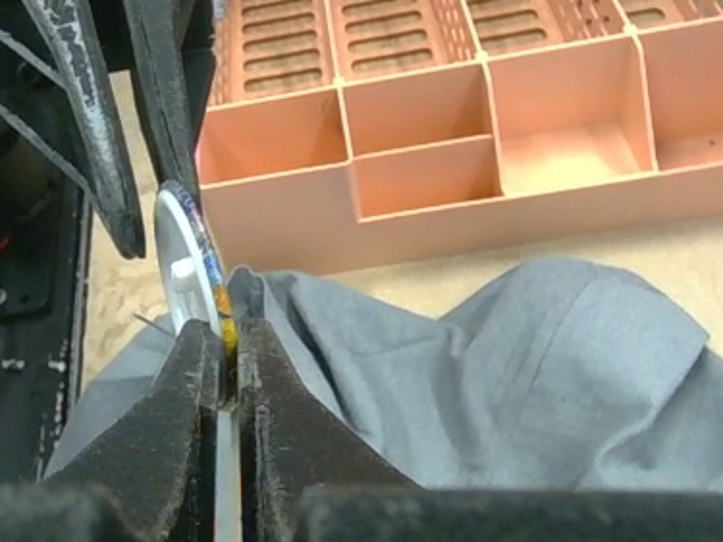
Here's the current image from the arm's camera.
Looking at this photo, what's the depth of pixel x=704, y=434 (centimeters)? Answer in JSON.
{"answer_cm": 36.4}
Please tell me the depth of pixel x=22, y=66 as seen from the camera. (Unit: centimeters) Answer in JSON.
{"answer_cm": 18.8}
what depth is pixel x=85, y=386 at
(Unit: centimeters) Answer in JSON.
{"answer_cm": 47.0}
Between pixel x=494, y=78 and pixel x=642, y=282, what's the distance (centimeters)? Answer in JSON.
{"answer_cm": 13.7}
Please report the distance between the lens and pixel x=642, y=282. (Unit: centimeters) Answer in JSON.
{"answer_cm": 43.1}
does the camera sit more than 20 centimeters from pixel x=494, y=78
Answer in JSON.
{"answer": true}
